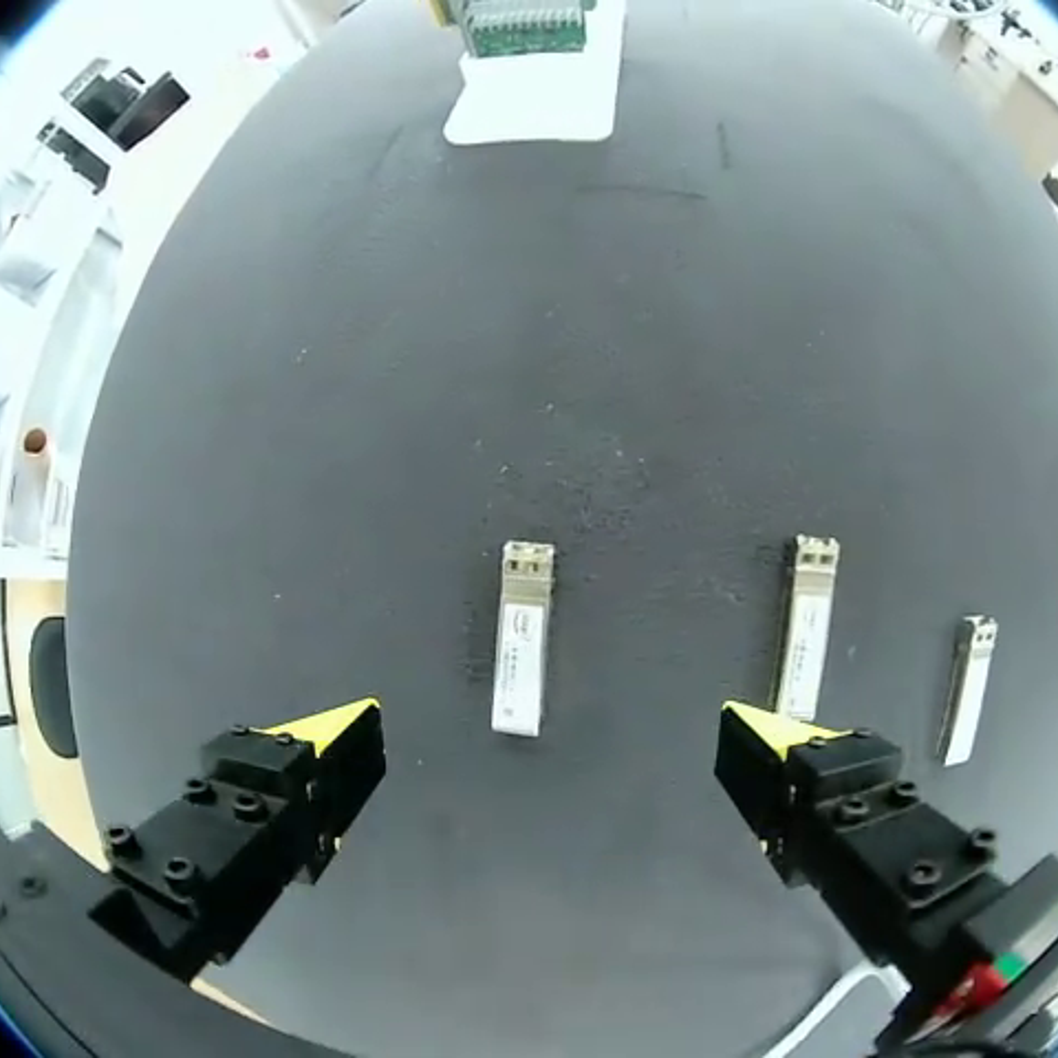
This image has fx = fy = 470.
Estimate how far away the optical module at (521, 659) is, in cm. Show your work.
Physical size ≈ 5.7 cm
Endpoints: (516, 736), (529, 542)
Size in the image = √((529 − 516)² + (736 − 542)²) = 194 px
Distance from the camera = focal length × physical size ÷ size in the image = 470 × 5.7 ÷ 194 = 13.8 cm
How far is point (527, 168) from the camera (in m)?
0.152
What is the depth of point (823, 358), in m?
0.133
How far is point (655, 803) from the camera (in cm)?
12.4
